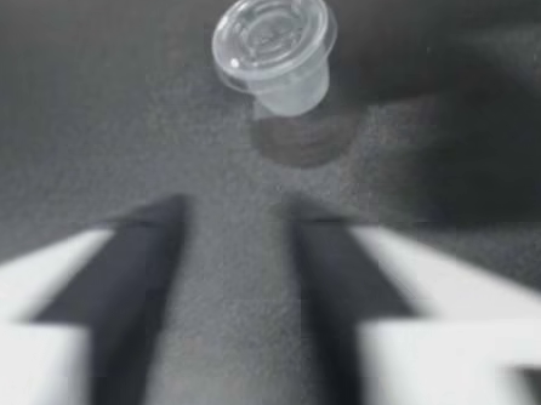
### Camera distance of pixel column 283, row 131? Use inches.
Around 11.6 in.

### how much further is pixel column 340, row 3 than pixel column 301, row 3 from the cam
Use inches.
The gap is 1.9 in.

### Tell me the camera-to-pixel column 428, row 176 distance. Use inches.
10.3 in.

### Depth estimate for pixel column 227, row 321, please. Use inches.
10.1 in, roughly.

